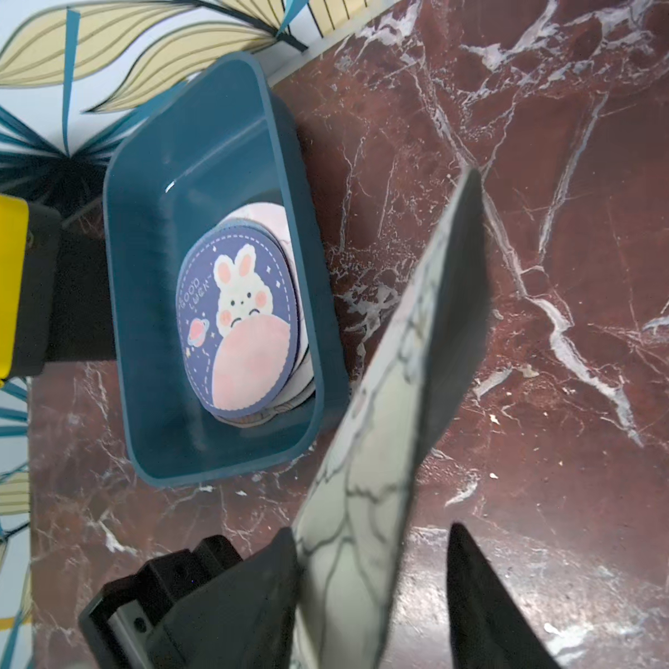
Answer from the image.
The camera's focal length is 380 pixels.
Please estimate the fingertips' distance from the pink bunny coaster at [239, 321]. In cm, please. Leave out the unit.
30.8
